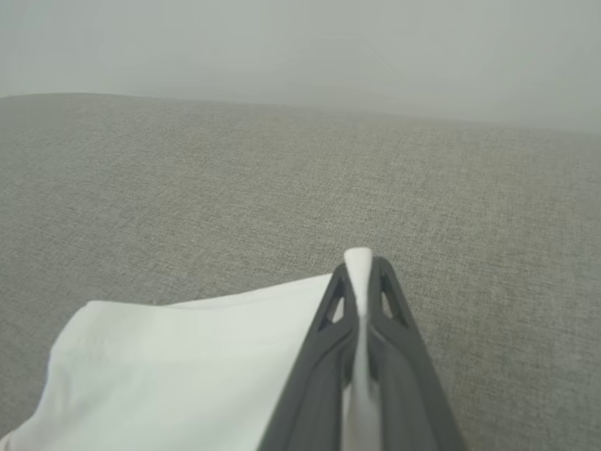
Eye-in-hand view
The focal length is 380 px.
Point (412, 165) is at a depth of 20 cm.
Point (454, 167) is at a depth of 19 cm.
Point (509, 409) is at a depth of 11 cm.
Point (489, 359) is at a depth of 12 cm.
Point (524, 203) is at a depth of 16 cm.
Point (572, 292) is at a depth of 12 cm.
